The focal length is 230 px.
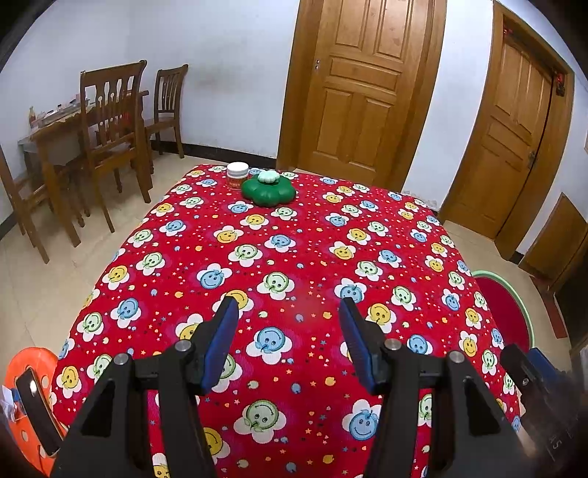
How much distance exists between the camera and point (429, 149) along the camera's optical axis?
1.231 metres

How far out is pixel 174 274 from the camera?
240 mm

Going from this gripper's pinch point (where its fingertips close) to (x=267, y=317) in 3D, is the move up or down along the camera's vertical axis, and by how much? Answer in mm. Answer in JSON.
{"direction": "down", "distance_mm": 39}

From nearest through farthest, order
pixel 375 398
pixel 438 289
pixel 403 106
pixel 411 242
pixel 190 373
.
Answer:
pixel 190 373
pixel 375 398
pixel 438 289
pixel 411 242
pixel 403 106

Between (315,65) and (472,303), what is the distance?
1.789 meters

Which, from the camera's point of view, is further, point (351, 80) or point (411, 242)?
point (351, 80)

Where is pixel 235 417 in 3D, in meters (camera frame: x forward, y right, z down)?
(0.137, -0.045, 0.140)

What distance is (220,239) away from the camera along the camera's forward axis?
0.958 feet

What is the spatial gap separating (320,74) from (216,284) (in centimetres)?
175.2

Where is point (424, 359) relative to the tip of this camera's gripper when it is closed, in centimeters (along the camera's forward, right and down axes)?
(-6.3, 5.1, 1.0)

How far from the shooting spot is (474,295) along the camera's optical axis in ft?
0.859

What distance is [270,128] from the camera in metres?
1.554

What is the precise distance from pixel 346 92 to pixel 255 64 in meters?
0.705

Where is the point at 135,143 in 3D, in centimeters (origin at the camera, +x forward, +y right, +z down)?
(100.4, -92.5, -59.0)

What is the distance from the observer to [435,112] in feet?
3.495

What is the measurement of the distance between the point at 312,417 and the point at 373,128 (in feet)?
5.813

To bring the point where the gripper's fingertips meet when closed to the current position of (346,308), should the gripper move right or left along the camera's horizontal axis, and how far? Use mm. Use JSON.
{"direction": "right", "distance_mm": 28}

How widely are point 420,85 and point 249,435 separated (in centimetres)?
171.6

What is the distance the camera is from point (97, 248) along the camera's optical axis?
0.914m

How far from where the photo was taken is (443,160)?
4.044 feet

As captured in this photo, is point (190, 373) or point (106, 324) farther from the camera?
point (106, 324)

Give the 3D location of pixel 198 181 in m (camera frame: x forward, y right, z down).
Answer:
(0.413, -0.185, -0.122)

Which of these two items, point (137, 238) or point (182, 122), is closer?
point (137, 238)

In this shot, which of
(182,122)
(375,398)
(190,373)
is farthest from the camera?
(182,122)

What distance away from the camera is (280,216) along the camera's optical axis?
35.5 cm

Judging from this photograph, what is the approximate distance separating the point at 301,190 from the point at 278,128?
4.428 ft

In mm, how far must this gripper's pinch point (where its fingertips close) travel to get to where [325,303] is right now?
117
